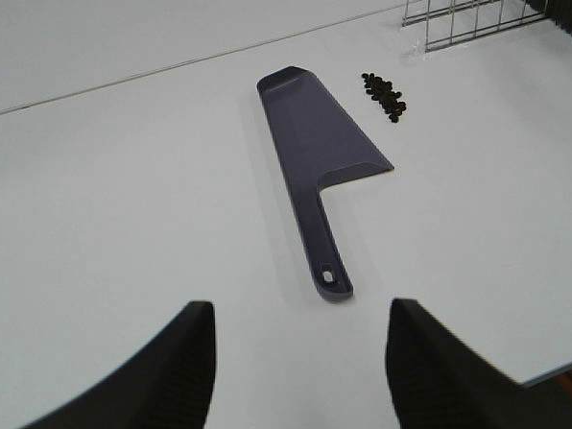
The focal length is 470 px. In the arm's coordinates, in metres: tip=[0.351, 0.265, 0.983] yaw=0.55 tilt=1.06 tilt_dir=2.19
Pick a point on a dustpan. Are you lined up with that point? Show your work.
Dustpan: pixel (317, 158)
Going straight down, the gripper lands: below the image
Offset right in the image: about -0.003 m
Offset up in the image: about 0.326 m
Image right, in the arm's axes = (cos(yaw), sin(yaw)) = (cos(0.55), sin(0.55)) = (0.853, 0.523)
Image up, in the arm's axes = (-sin(yaw), cos(yaw)) = (-0.523, 0.853)
Move = offset right * image right + offset up * image up = -0.003 * (0.853, 0.523) + 0.326 * (-0.523, 0.853) = (-0.173, 0.277) m
New position = tip + move = (0.351, 0.265) + (-0.173, 0.277) = (0.178, 0.542) m
Length of the move = sqrt((-0.173)^2 + 0.277^2) = 0.327 m
Lined up (within 0.02 m)? 0.327 >= 0.02, so no
